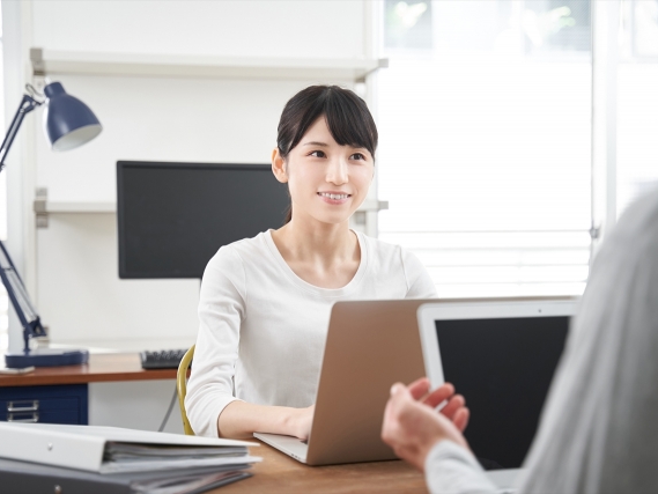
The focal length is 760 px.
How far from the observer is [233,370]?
1.47m

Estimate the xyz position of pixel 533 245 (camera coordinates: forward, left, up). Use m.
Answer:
(3.29, -0.89, 0.01)

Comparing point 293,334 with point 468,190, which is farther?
point 468,190

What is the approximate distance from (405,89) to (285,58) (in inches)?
24.6

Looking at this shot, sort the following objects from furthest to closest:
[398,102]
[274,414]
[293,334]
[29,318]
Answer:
[398,102] → [29,318] → [293,334] → [274,414]

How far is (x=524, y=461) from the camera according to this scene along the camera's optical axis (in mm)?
927

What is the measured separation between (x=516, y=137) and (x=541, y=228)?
414 mm

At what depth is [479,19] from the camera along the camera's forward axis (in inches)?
127

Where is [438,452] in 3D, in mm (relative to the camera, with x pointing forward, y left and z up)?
(686, -99, -186)

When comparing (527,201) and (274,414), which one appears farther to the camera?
(527,201)

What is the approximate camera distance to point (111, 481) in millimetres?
880

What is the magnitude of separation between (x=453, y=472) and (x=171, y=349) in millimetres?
1953

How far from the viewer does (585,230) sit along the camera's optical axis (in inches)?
132

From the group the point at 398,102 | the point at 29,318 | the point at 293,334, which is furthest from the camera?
the point at 398,102

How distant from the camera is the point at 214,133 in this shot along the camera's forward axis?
114 inches

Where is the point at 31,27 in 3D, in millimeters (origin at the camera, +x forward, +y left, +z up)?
(2754, 1070, 791)

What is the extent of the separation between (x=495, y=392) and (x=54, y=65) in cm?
224

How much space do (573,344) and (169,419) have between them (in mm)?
2494

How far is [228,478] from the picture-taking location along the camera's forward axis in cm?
102

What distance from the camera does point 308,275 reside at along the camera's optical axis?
1679 mm

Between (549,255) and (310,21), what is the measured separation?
1.43 meters

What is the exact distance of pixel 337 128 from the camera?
1656 mm

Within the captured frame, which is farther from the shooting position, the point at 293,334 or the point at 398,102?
the point at 398,102
